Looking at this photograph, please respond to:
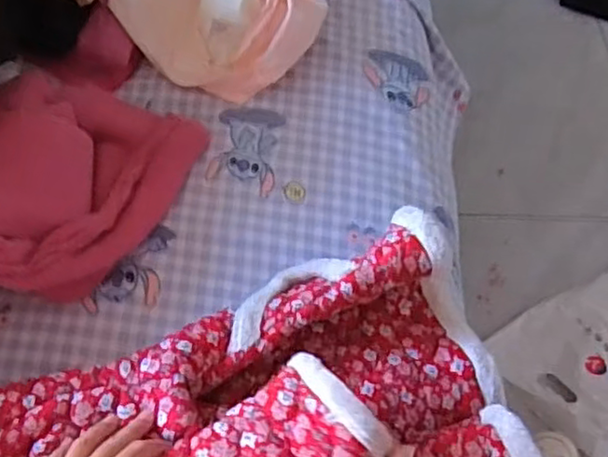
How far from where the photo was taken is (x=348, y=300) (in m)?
0.594

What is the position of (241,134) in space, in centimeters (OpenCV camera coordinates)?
(-7.5, -11.3, 78.7)

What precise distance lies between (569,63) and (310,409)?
1490mm

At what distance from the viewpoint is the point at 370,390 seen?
0.608 metres

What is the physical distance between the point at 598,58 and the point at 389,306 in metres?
1.331

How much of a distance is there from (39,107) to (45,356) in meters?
0.262

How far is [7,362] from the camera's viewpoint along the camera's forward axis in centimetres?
64.0

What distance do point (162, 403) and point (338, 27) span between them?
567mm

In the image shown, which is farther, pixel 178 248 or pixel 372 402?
pixel 178 248

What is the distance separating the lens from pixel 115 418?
0.556 m

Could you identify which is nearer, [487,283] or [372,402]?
[372,402]

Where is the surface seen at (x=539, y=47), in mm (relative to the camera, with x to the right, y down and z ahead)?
(600, -467, 1754)

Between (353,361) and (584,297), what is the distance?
2.762ft

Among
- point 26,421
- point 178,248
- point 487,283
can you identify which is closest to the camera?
point 26,421

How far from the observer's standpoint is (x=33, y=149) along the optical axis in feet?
2.123

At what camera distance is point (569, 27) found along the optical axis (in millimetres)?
1742

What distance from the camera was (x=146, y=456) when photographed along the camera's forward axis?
1.656 feet

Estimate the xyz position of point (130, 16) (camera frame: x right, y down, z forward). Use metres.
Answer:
(-0.227, -0.277, 0.832)

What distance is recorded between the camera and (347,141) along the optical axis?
31.26 inches

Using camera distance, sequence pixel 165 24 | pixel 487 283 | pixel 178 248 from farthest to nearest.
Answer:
1. pixel 487 283
2. pixel 165 24
3. pixel 178 248

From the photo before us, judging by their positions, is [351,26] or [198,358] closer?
[198,358]

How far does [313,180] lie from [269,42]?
0.182 meters

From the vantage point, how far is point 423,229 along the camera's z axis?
612mm
